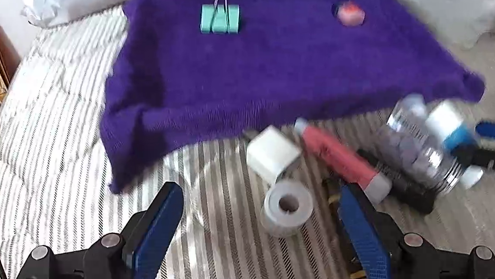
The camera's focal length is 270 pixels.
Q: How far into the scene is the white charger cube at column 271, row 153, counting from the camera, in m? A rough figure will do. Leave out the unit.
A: 0.17
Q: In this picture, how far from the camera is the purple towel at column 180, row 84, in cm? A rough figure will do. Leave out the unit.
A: 23
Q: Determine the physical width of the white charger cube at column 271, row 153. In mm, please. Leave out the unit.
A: 30
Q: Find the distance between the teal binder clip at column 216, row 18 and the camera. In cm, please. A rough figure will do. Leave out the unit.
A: 27
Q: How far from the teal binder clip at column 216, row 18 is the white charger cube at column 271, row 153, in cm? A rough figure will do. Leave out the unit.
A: 17
